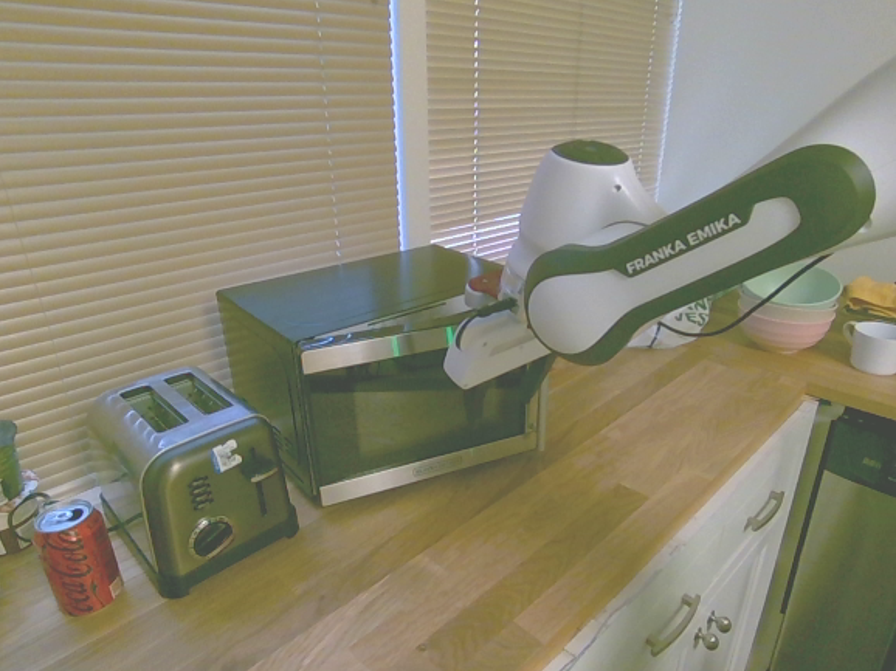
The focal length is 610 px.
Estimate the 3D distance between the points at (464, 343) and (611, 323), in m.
0.19
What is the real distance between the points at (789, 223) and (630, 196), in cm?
17.3
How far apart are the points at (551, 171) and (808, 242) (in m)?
0.23
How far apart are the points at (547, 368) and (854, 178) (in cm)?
43.8
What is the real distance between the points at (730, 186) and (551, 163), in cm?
18.3
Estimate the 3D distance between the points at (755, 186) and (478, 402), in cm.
39.4
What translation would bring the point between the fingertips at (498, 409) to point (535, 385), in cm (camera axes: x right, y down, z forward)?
4.6, -3.1, -0.7
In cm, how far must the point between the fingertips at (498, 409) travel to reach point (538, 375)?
6.7
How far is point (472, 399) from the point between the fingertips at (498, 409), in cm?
7.3
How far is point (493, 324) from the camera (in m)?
0.62
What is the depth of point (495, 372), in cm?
66.2
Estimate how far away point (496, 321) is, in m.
0.62
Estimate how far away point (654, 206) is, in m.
0.53
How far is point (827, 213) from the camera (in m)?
0.35
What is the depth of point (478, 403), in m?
0.70
